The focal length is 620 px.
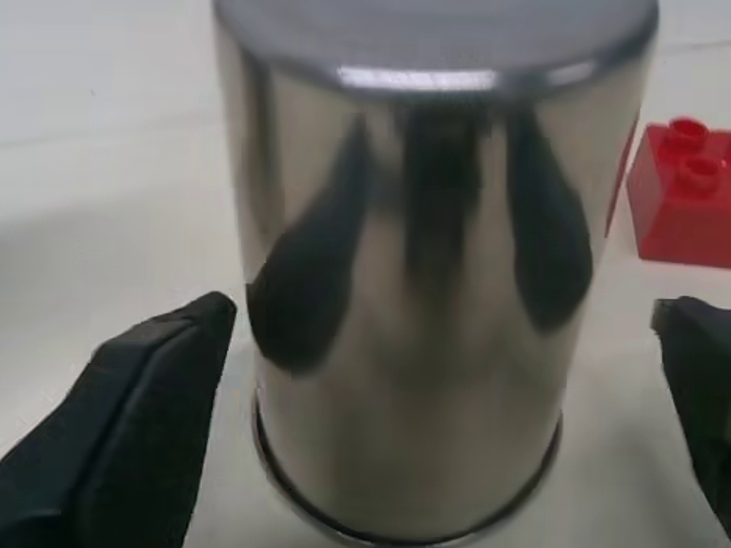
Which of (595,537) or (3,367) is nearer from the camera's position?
(595,537)

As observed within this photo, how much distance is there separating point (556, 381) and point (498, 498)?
0.024m

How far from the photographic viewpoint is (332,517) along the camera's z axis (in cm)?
10.6

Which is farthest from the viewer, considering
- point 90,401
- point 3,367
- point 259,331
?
point 3,367

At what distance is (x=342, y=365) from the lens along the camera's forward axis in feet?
0.273

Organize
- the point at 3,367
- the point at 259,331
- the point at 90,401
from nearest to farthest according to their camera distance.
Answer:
1. the point at 90,401
2. the point at 259,331
3. the point at 3,367

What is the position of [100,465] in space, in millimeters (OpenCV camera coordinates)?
(-25, 19, 61)

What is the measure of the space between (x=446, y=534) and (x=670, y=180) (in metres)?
0.101

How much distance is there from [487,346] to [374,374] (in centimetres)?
1.5

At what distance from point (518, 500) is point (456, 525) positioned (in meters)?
0.012

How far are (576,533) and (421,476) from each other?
2.9cm

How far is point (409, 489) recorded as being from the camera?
0.097 metres

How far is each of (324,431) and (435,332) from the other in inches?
1.08

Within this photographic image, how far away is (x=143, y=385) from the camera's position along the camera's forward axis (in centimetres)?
6.9

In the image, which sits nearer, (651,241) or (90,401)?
(90,401)

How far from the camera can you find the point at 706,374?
8.0 centimetres

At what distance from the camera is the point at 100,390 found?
0.068m

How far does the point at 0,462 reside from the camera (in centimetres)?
6.3

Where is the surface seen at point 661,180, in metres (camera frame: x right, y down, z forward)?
(0.073, -0.023, 0.150)

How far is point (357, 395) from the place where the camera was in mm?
85

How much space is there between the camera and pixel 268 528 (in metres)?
0.105

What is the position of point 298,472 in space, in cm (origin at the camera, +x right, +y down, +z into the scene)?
(-1.1, 3.4, 10.5)
